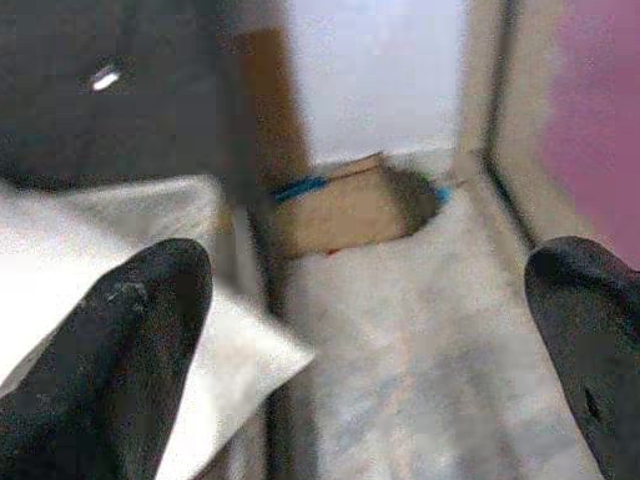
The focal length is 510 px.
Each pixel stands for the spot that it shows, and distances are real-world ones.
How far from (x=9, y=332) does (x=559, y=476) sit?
0.78 m

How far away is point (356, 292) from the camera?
40.55 inches

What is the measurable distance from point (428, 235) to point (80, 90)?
2.459 feet

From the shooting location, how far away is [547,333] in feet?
0.31

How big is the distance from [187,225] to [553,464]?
666 mm

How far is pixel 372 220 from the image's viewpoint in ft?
3.43

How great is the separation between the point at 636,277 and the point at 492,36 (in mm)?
1009

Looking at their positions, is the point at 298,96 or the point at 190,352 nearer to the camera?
the point at 190,352

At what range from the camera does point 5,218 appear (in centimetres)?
45.3

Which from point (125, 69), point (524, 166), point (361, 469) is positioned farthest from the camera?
point (524, 166)

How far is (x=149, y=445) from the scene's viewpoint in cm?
7.4

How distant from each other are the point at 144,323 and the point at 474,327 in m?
0.95

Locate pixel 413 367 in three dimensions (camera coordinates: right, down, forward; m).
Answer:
(0.171, 0.232, 0.912)

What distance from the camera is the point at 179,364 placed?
0.09 m

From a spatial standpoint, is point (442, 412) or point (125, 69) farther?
point (442, 412)

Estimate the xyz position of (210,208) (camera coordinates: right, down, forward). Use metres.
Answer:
(-0.140, -0.039, 0.652)

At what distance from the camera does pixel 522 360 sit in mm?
897

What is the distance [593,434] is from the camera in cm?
7.7

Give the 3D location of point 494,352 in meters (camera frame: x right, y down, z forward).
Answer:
(0.321, 0.207, 0.914)

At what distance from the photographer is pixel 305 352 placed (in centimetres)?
48.8

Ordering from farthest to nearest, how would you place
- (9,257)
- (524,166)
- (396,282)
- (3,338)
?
(396,282), (524,166), (9,257), (3,338)

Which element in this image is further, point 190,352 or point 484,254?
point 484,254

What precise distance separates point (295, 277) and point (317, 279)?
0.158 feet
